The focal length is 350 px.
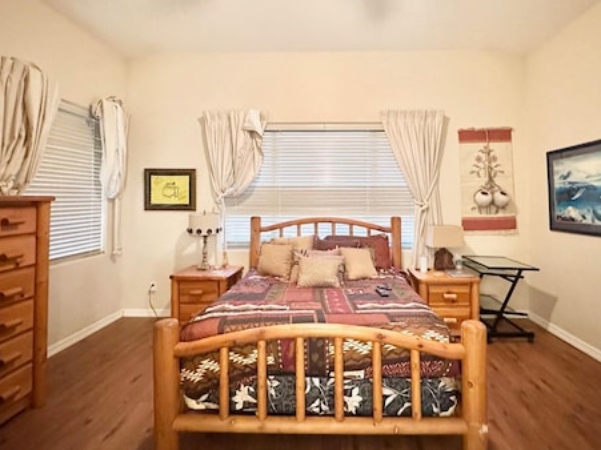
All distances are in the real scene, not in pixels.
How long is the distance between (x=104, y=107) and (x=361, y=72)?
2.55m

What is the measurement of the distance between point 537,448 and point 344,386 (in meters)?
1.05

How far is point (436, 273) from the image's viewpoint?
3.18 meters

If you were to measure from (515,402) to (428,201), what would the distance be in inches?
74.2

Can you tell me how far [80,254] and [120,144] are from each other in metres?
1.10

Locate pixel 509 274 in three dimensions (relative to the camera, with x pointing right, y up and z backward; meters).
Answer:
(2.07, -0.48, -3.33)

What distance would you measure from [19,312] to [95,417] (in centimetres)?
74

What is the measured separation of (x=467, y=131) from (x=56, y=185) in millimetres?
3911

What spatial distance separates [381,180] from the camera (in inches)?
143

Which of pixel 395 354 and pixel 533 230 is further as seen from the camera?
pixel 533 230

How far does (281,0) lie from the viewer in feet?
8.53

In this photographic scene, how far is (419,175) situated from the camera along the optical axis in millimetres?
3477

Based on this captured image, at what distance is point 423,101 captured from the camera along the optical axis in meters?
3.50

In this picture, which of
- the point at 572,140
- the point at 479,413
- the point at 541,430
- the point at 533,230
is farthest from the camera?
the point at 533,230

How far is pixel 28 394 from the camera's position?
233cm

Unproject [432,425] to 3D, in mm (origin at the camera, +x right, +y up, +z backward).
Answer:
(610, -898, -1641)

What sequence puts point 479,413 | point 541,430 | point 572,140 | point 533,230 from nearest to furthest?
point 479,413, point 541,430, point 572,140, point 533,230

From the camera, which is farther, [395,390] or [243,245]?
[243,245]

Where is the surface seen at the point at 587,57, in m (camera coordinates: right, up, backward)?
(2.36, 1.38, -2.55)

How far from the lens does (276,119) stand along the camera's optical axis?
365 cm

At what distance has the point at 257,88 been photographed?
144 inches

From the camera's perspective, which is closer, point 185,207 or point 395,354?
point 395,354

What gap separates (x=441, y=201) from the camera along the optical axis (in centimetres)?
358
